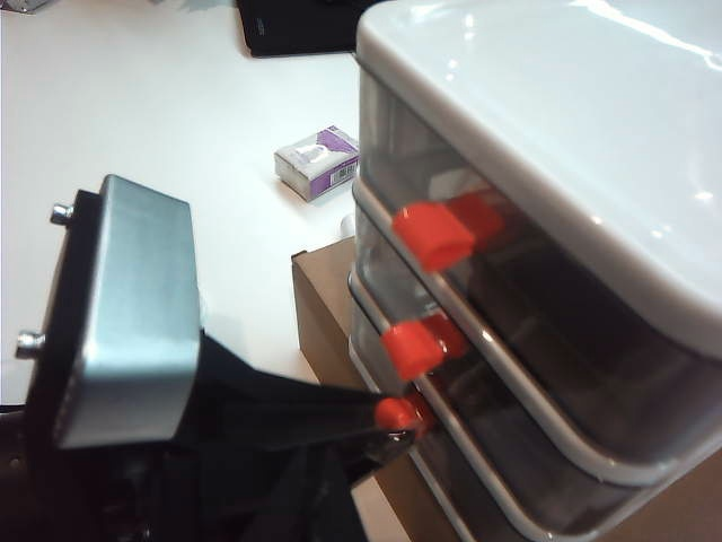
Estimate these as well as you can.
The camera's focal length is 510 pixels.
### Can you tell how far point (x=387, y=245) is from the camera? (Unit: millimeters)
163 millimeters

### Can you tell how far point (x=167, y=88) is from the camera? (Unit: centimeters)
59.4 centimeters

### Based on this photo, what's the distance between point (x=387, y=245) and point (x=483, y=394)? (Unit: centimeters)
5.3 centimeters

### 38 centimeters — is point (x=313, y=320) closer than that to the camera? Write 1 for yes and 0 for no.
1

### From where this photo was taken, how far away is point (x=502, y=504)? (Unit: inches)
6.1 inches

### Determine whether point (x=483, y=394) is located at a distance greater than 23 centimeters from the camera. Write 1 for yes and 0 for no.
0

